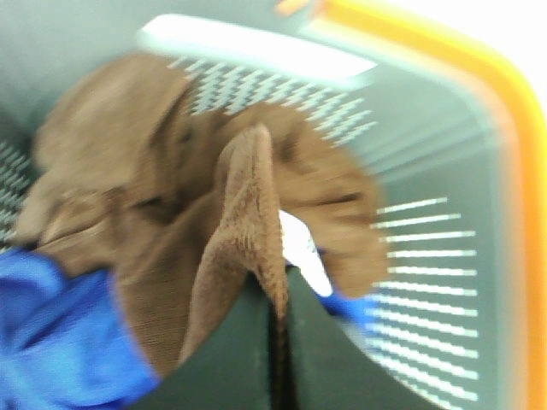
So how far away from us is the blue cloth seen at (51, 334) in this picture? 21.0 cm
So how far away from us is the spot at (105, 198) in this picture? 24.4 cm
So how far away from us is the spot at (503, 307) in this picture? 20.3 cm
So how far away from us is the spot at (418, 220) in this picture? 26.8 cm
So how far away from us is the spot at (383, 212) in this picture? 30.4 cm
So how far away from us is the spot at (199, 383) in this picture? 6.6 cm
